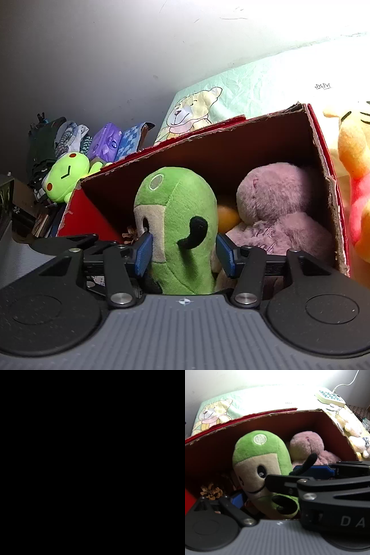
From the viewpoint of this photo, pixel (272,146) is 16.5 centimetres away.
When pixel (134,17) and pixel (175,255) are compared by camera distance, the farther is pixel (134,17).
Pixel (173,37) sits 45.9 centimetres from the camera.
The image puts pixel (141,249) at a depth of 10.5 centimetres.
